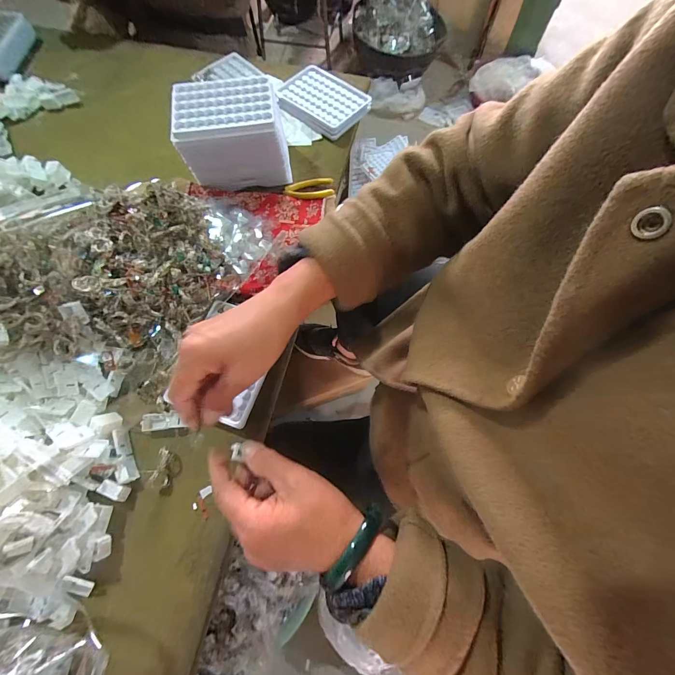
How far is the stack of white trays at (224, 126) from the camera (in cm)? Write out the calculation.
Opposite edges: (170, 135), (285, 135)
True size ≈ 15.4 cm
Apparent size = 285 − 170 = 115 px
Focal length ≈ 330 px
Depth = focal length × true size ÷ apparent size = 330 × 15.4 ÷ 115 = 44.2 cm
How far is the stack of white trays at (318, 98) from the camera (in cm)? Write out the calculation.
Opposite edges: (288, 79), (357, 122)
True size ≈ 13.1 cm
Apparent size = √((357 − 288)² + (122 − 79)²) = 81 px
Depth = focal length × true size ÷ apparent size = 330 × 13.1 ÷ 81 = 53.4 cm
